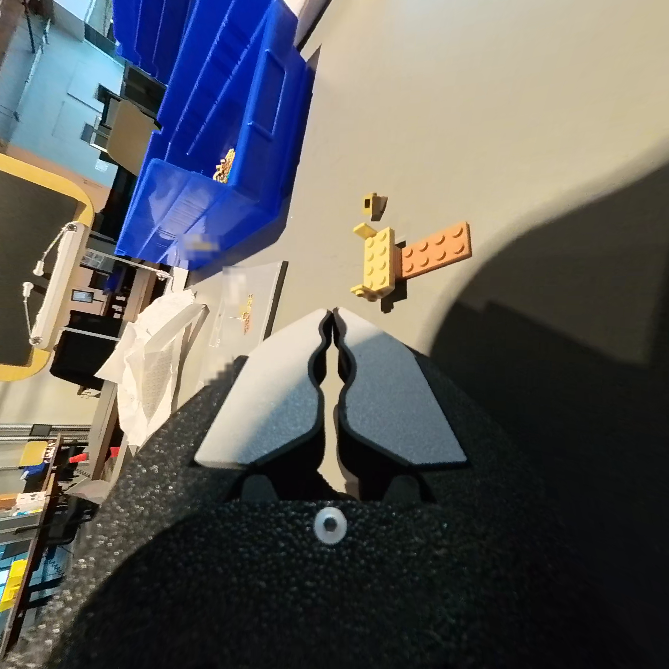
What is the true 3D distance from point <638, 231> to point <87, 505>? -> They're about 555.6 cm apart.
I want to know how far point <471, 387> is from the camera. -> Somewhere near 10.7 cm.
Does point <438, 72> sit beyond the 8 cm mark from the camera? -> Yes
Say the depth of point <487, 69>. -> It's about 13.4 cm away.
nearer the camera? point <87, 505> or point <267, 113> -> The nearer one is point <267, 113>.
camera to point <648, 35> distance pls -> Point <648, 35> sits about 9.2 cm away.
